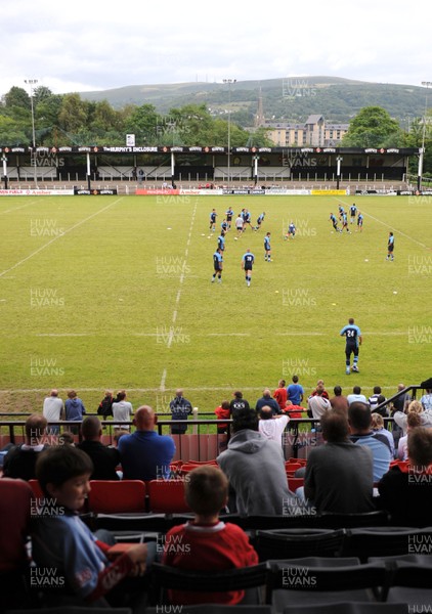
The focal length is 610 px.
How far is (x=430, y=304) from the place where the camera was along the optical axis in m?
20.3

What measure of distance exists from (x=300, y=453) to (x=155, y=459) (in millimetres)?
3360

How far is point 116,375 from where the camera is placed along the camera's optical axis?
1427 centimetres

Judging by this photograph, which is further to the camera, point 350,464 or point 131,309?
point 131,309

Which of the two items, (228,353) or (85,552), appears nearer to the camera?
(85,552)

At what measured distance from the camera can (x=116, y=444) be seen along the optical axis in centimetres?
803

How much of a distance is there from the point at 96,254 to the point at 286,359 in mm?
16993

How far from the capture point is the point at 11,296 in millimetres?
21641

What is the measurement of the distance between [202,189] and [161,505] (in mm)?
64966

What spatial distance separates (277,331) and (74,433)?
9757 millimetres

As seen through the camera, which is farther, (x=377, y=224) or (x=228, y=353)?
(x=377, y=224)

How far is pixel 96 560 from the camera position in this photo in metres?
3.50

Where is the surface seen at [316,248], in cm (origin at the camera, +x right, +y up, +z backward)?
(524, 306, -3161)

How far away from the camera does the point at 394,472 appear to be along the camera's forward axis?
4613mm

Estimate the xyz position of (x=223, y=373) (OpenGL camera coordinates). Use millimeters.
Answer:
(183, -1570, -14453)

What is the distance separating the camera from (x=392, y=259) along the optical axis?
28250 mm

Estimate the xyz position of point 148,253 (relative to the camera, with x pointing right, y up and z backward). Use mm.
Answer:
(-3320, 2661, -30094)

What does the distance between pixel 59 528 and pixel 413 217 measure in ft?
150

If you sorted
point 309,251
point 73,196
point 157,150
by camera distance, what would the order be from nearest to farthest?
1. point 309,251
2. point 73,196
3. point 157,150

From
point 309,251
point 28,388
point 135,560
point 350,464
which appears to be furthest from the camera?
point 309,251

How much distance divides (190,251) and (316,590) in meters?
27.4

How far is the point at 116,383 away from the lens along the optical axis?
1378cm

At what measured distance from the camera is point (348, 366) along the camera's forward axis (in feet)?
47.4
